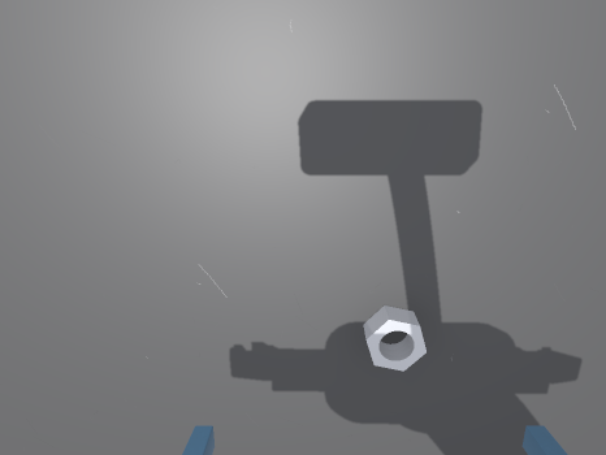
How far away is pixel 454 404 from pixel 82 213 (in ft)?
0.692

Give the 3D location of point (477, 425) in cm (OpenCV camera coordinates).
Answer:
(9.7, 10.9, 20.4)

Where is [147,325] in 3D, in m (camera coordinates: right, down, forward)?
(-0.079, 0.050, 0.195)

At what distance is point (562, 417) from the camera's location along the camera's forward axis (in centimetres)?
20.0

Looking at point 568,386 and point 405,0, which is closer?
point 405,0

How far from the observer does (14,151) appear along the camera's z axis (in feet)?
0.562

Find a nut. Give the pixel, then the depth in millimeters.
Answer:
(399, 350), 185 millimeters

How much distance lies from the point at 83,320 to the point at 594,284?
252 mm

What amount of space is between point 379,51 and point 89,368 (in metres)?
0.211

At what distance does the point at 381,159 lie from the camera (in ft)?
0.538

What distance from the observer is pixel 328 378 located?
7.85 inches

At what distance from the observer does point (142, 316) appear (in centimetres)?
19.3

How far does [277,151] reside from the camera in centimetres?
16.5

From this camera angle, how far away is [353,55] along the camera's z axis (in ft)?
0.500

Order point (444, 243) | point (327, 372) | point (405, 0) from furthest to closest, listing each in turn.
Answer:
point (327, 372)
point (444, 243)
point (405, 0)

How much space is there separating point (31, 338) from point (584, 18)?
29.0cm

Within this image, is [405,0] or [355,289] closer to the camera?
[405,0]

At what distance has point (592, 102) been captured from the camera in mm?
153
